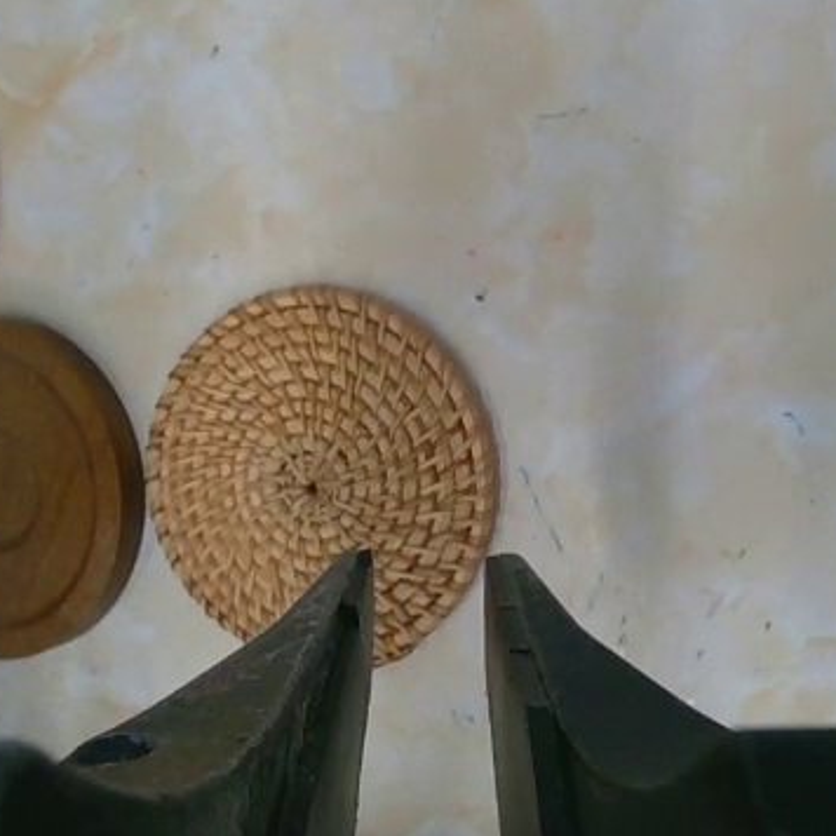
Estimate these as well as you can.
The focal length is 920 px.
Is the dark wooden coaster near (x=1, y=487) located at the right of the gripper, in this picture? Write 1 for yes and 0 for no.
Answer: 0
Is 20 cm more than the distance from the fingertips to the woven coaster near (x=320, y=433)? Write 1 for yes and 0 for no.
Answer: 1
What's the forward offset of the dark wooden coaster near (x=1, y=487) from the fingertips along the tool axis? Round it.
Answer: 0.10 m
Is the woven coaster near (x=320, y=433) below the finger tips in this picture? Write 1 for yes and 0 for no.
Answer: 0
